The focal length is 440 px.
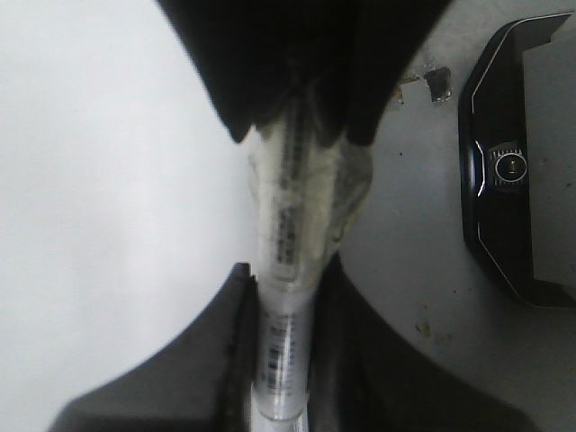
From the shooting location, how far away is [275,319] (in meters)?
0.105

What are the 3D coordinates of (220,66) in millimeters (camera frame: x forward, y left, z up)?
(72, 11, 21)

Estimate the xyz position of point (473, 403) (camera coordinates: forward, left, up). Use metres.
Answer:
(0.064, -0.027, -0.030)

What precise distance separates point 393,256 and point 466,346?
9.49 inches

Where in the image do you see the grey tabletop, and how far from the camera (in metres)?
[404,269], 0.978 metres

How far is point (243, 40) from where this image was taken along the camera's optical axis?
0.222 feet

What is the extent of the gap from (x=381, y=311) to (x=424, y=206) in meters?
0.255

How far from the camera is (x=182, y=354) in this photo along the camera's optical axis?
0.077 m

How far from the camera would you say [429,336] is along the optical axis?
3.191 ft

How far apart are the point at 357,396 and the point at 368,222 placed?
93.1 cm

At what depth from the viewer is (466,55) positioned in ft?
3.036

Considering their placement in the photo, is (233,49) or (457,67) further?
(457,67)

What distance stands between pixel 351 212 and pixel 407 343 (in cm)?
3.4

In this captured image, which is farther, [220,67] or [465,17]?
[465,17]

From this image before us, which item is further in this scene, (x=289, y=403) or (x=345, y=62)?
(x=289, y=403)

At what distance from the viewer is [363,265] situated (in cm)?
99.7

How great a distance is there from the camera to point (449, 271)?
3.136ft

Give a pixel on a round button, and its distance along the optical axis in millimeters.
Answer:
[508, 166], 774 millimeters

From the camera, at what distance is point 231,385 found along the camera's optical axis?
0.222ft
